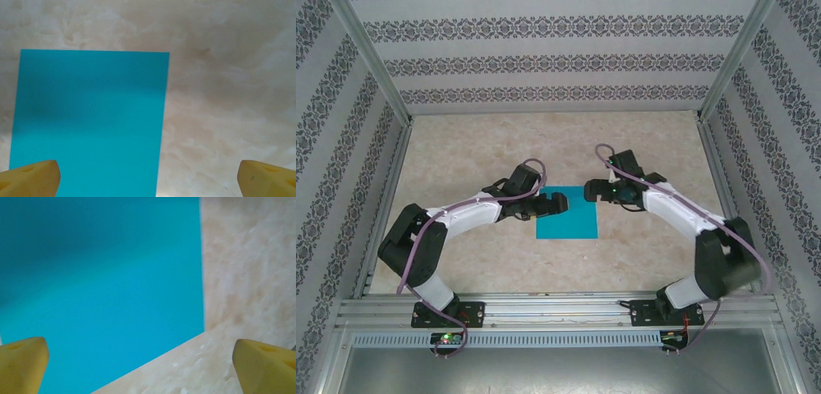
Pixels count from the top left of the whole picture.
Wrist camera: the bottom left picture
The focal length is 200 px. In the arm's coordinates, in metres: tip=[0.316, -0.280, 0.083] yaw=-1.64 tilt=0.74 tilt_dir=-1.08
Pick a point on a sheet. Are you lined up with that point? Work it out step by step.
Sheet: at (92, 270)
Spot straight below the gripper: (85, 315)
Error right in the picture ≈ 0.007 m
Error up in the picture ≈ 0.034 m
Picture right, in the arm's axes = (cos(yaw), sin(yaw)) = (cos(-1.64), sin(-1.64)) = (-0.069, -0.998)
Picture up, in the arm's axes = (-sin(yaw), cos(yaw)) = (0.998, -0.069)
Move = error right × picture right + error up × picture up = 0.007 × (-0.069, -0.998) + 0.034 × (0.998, -0.069) = (0.033, -0.009) m
Goal = tip + move = (0.316, -0.280) + (0.033, -0.009) = (0.349, -0.289) m
Length of the move = √(0.033² + (-0.009)²) = 0.034 m
Lined up (within 0.02 m)? 0.034 ≥ 0.02, so no
